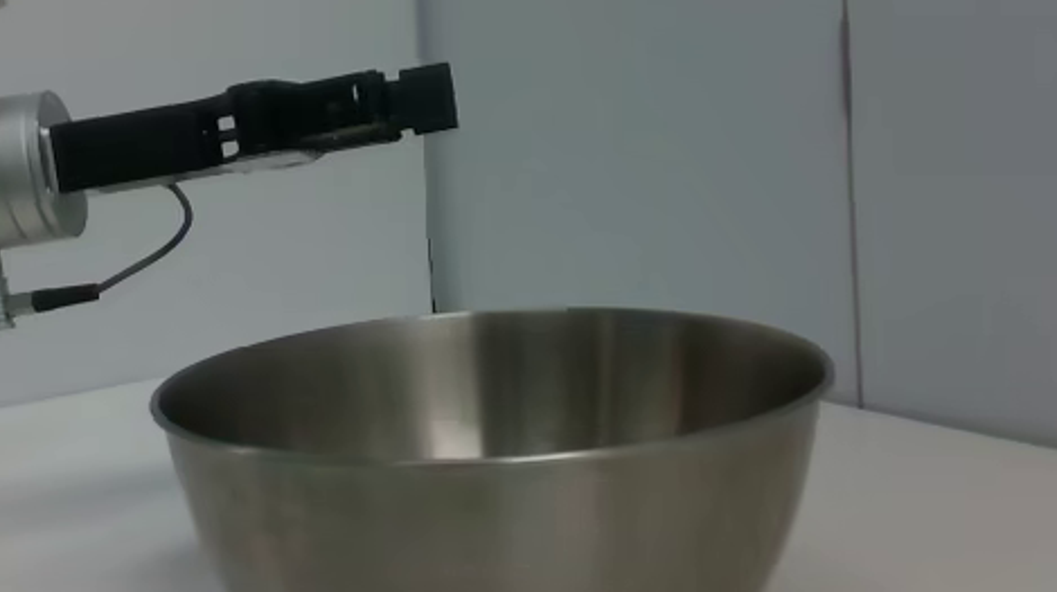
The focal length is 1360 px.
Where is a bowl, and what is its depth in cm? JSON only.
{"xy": [490, 496], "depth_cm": 34.9}
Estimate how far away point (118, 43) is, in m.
0.875
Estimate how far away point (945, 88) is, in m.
0.645
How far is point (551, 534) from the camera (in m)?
0.355
